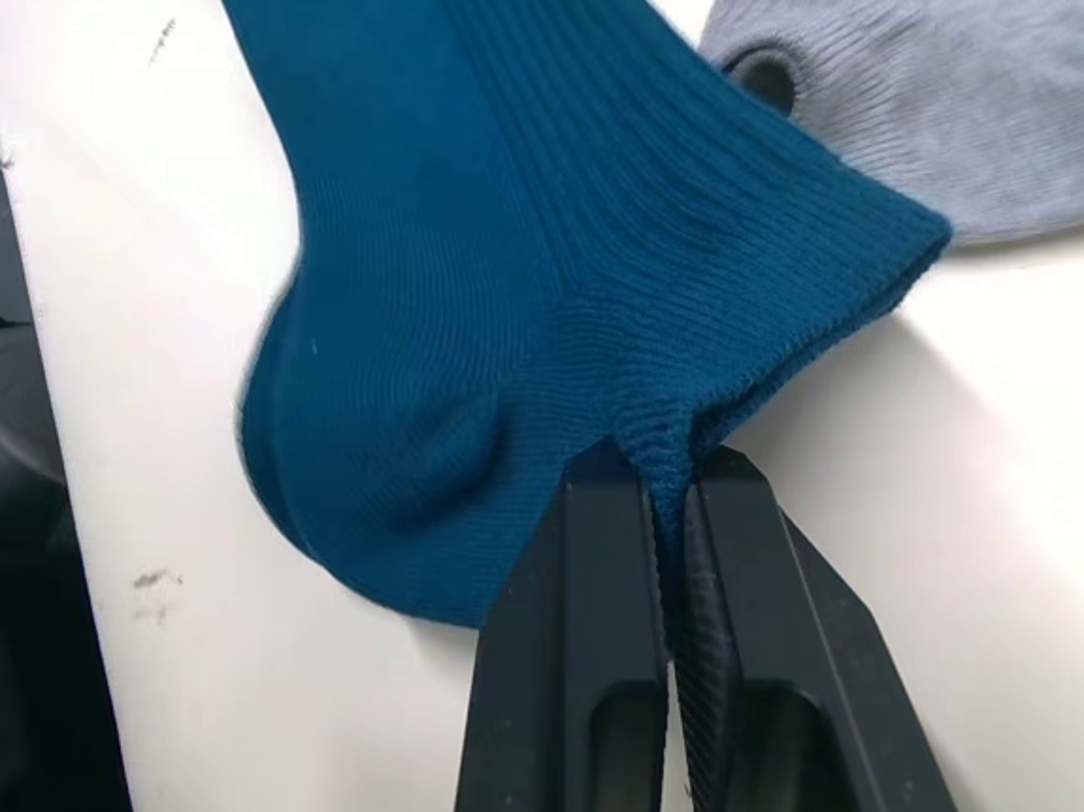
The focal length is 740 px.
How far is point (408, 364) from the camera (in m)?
0.120
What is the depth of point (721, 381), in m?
0.089
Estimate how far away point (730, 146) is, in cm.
11.2
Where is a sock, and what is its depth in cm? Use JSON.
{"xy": [574, 243], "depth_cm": 12.0}
